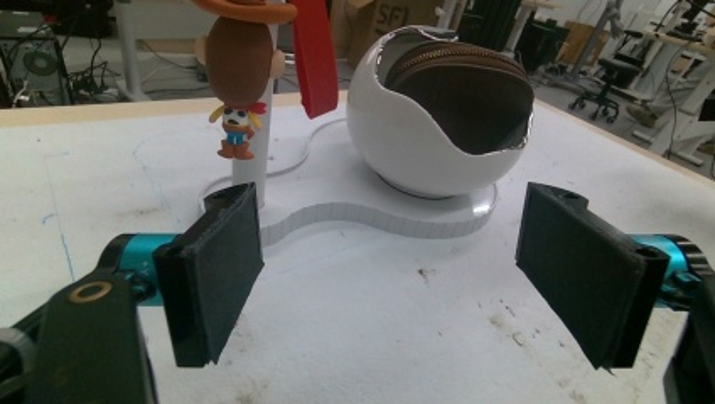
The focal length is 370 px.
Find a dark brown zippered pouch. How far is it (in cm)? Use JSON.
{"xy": [461, 79], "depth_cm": 23.3}
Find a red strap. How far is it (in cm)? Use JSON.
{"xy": [316, 68], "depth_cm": 18.6}
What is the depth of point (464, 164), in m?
0.232
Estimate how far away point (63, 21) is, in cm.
198.8
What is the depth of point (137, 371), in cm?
4.6
